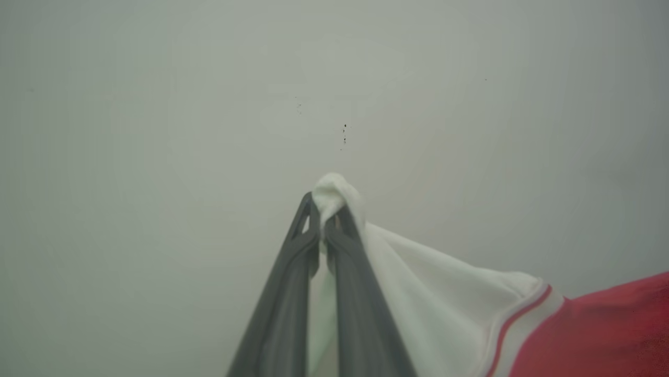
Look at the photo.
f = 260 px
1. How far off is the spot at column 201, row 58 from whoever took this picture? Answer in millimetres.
495mm or so.
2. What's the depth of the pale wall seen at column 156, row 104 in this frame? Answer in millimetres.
The camera is 484mm from the pale wall seen at column 156, row 104.
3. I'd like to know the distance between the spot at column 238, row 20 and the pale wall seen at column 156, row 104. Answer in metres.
Looks like 0.229m.
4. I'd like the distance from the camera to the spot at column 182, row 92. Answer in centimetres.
48.9cm.
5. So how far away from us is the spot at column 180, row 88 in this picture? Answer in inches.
The spot at column 180, row 88 sits about 19.2in away.
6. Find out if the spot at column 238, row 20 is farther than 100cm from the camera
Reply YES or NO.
NO
